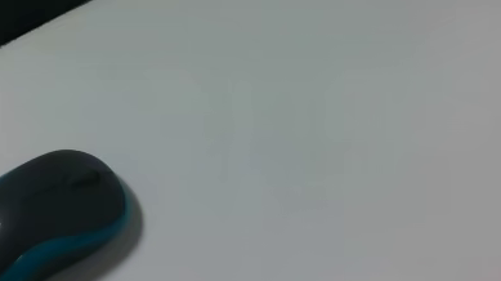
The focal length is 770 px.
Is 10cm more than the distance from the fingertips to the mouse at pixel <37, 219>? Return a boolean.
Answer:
false
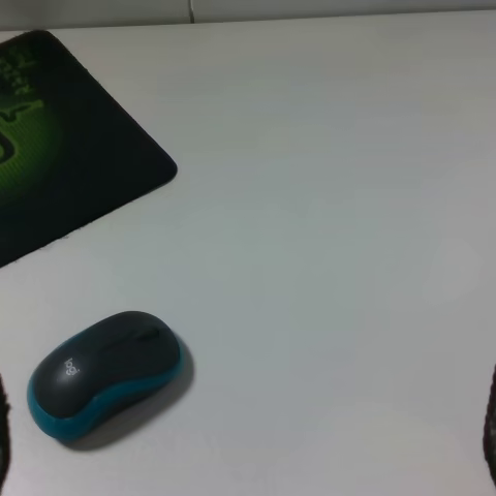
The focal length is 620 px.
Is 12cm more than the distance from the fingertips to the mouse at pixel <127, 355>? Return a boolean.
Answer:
false
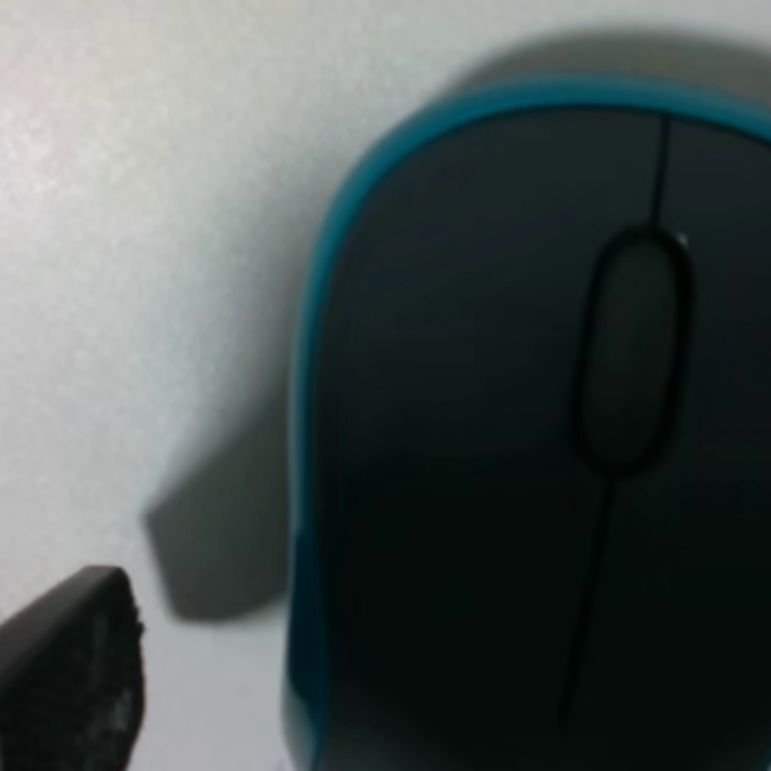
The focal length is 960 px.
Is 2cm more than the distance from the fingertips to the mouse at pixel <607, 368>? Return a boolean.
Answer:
false
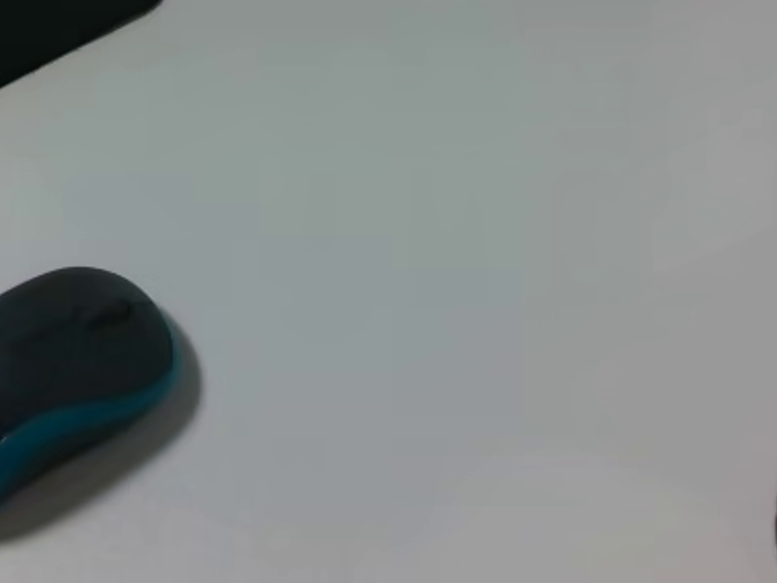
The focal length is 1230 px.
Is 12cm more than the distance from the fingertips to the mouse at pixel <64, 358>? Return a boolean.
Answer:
false
